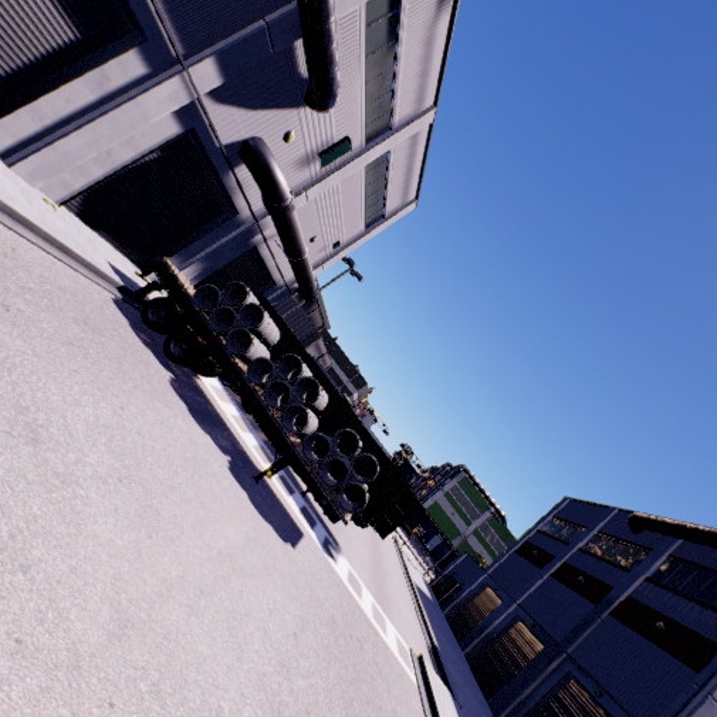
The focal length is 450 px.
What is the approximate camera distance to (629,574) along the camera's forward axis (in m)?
24.8

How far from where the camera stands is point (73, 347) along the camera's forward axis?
8.47 m

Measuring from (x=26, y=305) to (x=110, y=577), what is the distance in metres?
5.06

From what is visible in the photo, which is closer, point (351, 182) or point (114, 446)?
point (114, 446)

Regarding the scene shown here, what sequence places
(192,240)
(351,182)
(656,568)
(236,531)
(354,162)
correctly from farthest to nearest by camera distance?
(656,568)
(351,182)
(354,162)
(192,240)
(236,531)

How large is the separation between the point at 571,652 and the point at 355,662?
1880 centimetres

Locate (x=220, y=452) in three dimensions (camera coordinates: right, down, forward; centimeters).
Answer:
(-360, 246, 1236)

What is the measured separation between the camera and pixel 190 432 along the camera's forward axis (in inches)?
442

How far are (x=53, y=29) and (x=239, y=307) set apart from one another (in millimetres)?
7497

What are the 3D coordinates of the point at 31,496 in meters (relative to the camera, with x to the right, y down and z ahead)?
(-3.37, 1.42, 5.00)

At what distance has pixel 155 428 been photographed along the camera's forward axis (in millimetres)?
9370

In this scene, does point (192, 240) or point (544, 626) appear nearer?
point (192, 240)

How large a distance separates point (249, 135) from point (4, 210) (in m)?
8.22

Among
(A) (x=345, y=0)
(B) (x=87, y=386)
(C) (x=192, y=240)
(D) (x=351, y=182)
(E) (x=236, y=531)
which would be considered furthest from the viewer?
(D) (x=351, y=182)

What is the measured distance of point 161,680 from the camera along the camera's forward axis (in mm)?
4841

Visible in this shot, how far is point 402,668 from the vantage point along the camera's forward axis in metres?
14.2

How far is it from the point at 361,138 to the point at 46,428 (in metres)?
17.7

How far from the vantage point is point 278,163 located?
58.2 ft

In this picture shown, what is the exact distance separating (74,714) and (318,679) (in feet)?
18.1

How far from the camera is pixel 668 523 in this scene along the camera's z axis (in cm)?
2423

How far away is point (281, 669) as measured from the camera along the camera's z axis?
7262mm

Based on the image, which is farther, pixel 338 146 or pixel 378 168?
pixel 378 168

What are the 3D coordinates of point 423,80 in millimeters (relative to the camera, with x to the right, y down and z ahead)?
(2814, -11834, 18863)
